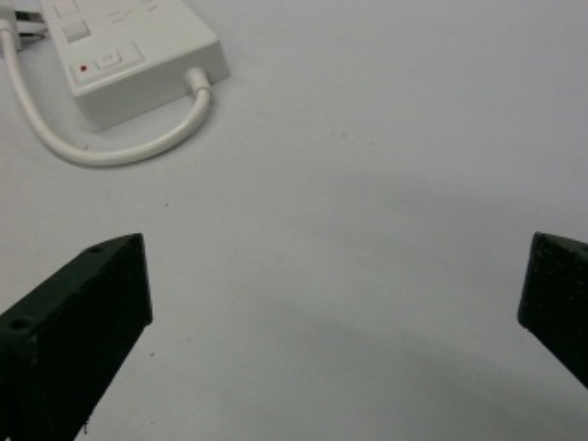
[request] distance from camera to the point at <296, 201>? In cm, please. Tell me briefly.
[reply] The camera is 17.4 cm from the point at <296, 201>.
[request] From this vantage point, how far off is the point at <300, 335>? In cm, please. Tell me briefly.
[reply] 13.7 cm or so.
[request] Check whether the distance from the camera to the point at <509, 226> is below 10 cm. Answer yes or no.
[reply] No.
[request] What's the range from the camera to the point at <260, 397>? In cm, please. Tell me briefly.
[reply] The camera is 12.6 cm from the point at <260, 397>.
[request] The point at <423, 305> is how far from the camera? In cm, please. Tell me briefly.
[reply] It's roughly 13.8 cm from the lens.
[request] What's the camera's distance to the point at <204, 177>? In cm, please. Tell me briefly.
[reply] Looks like 19.1 cm.
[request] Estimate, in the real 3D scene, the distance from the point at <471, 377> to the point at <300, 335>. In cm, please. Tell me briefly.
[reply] My estimate is 5.5 cm.
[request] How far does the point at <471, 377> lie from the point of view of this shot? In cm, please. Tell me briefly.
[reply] Around 12.1 cm.
